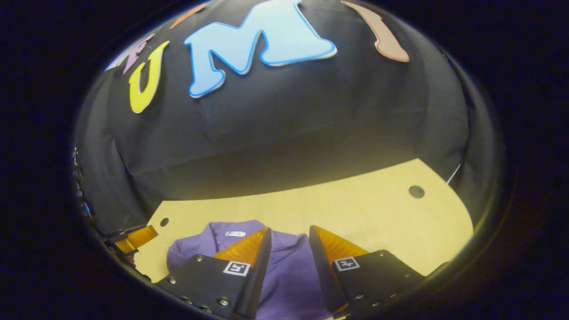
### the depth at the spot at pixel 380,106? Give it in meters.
It's roughly 0.28m from the lens.

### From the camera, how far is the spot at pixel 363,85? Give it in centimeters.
It's 25cm away.

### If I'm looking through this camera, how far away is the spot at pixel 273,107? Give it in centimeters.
I'd estimate 30cm.

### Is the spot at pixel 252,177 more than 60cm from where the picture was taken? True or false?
False

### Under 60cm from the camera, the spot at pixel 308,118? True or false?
True

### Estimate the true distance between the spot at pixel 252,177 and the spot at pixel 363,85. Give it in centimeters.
That's roughly 41cm.

